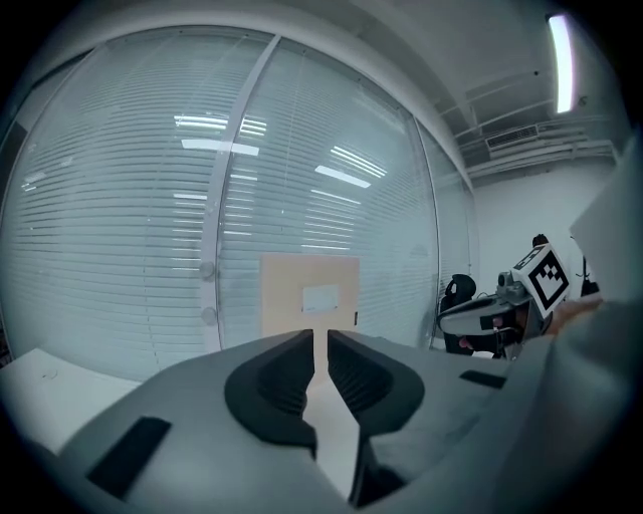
The distance between the camera and the board at (x=309, y=296) comes out to 12.2 in.
Of the pair the spot at pixel (x=461, y=259) and the spot at pixel (x=332, y=272), the one farther out is the spot at pixel (x=461, y=259).
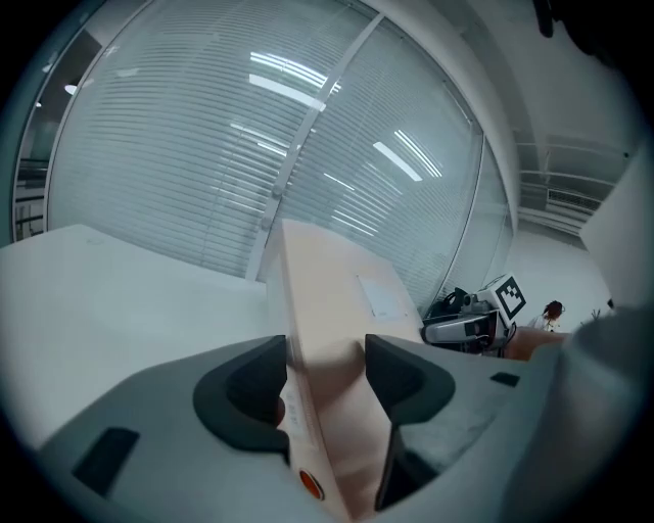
The distance between the camera and the spot at pixel (x=206, y=210) comes out to 14.5 in.
Of the pair the spot at pixel (x=408, y=289) and the spot at pixel (x=227, y=161), the one farther out is the spot at pixel (x=408, y=289).
